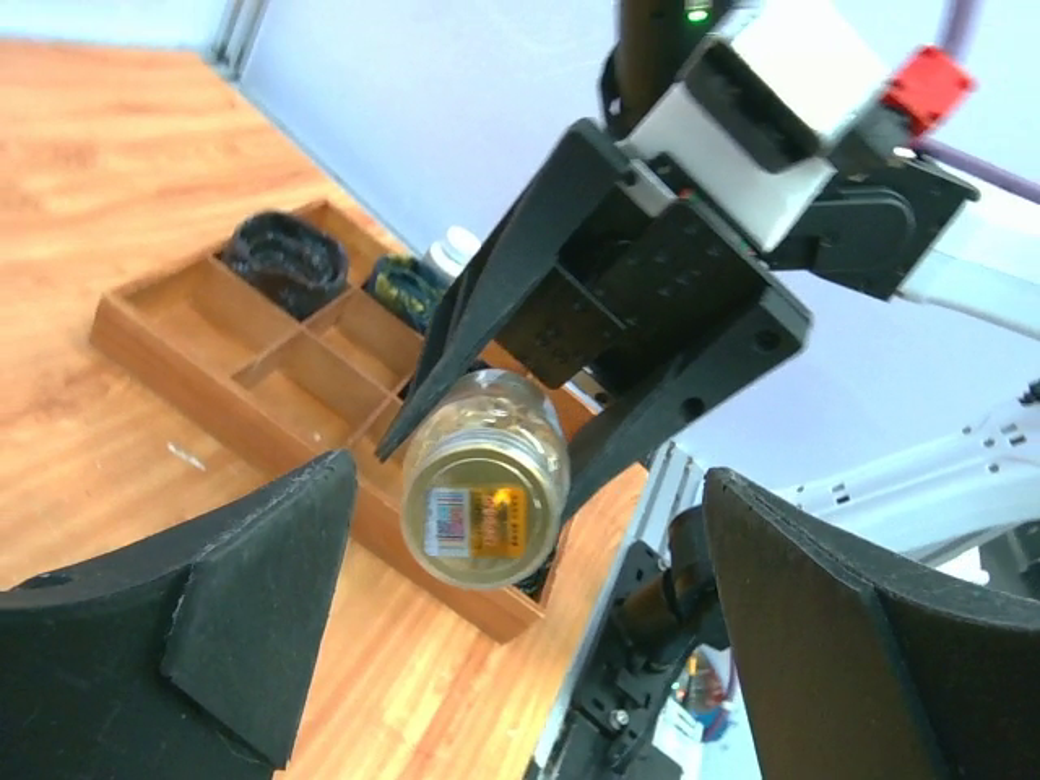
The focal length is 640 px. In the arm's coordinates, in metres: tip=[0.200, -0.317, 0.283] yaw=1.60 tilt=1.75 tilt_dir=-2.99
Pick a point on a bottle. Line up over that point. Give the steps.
Bottle: at (485, 462)
Where the gripper would land: (502, 500)
Offset right in the picture ≈ -0.008 m
Offset up in the picture ≈ 0.005 m
Picture right, in the arm's axes = (cos(yaw), sin(yaw)) = (cos(1.60), sin(1.60)) = (-0.029, 1.000)
Picture up, in the arm's axes = (-sin(yaw), cos(yaw)) = (-1.000, -0.029)
Move = offset right × picture right + offset up × picture up = -0.008 × (-0.029, 1.000) + 0.005 × (-1.000, -0.029) = (-0.005, -0.008) m
New position = tip + move = (0.200, -0.317) + (-0.005, -0.008) = (0.195, -0.325) m
Length of the move = √((-0.005)² + (-0.008)²) = 0.009 m
Lined up to begin with (within 0.02 m)? 0.009 < 0.02, so yes
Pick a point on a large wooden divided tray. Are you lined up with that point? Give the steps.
Large wooden divided tray: at (286, 390)
Where the gripper would land: (502, 500)
Offset right in the picture ≈ -0.055 m
Offset up in the picture ≈ 0.270 m
Picture right, in the arm's axes = (cos(yaw), sin(yaw)) = (cos(1.60), sin(1.60)) = (-0.029, 1.000)
Picture up, in the arm's axes = (-sin(yaw), cos(yaw)) = (-1.000, -0.029)
Move = offset right × picture right + offset up × picture up = -0.055 × (-0.029, 1.000) + 0.270 × (-1.000, -0.029) = (-0.268, -0.063) m
New position = tip + move = (0.200, -0.317) + (-0.268, -0.063) = (-0.068, -0.380) m
Length of the move = √((-0.268)² + (-0.063)²) = 0.275 m
Lined up (within 0.02 m)? 0.275 ≥ 0.02, so no
